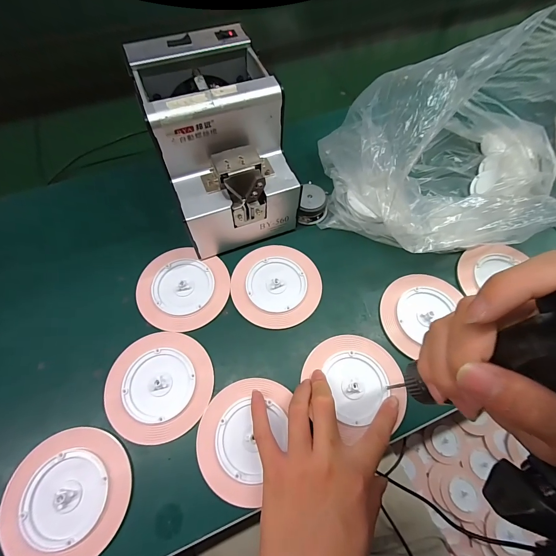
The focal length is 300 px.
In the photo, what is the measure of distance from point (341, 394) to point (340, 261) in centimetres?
15.0

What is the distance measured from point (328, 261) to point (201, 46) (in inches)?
10.22

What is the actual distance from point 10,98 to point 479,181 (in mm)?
1136

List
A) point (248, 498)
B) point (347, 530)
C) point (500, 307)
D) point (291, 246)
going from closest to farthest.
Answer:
point (500, 307), point (347, 530), point (248, 498), point (291, 246)

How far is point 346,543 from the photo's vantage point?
19.8cm

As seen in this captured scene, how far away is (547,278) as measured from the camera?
126mm

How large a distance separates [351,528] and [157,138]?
33.7cm

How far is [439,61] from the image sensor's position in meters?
0.27

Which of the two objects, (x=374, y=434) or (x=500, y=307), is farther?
(x=374, y=434)

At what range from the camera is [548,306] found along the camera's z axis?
0.433 ft

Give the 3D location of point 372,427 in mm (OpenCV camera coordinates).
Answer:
(82, 131, 262)

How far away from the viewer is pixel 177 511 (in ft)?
0.84

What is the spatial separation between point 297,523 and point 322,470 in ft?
0.12

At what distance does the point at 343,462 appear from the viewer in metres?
0.23

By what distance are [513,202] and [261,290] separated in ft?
0.87

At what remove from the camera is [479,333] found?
150 millimetres

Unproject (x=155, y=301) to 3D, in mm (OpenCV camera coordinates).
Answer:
(-135, 26, 330)

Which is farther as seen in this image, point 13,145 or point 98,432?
point 13,145

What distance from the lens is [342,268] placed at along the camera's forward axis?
35.7 centimetres

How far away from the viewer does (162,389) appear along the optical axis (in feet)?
0.96

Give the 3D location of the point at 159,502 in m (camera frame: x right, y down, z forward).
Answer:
(-0.100, 0.191, 0.256)

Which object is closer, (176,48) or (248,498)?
(248,498)

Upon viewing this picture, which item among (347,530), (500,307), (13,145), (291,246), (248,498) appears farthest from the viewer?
(13,145)
